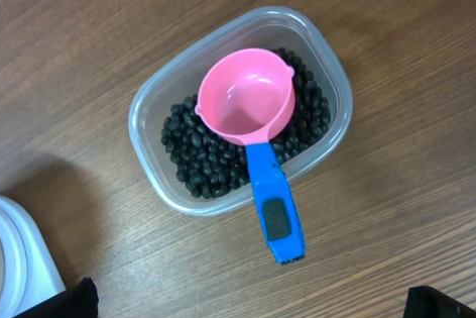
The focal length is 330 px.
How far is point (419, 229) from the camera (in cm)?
27.5
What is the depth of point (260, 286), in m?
0.304
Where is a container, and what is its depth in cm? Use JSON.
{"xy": [273, 26], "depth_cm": 23.7}
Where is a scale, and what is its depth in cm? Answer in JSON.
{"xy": [33, 283], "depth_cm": 32.7}
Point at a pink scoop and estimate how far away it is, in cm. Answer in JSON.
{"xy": [246, 92], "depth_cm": 26.1}
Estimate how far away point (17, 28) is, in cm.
36.4
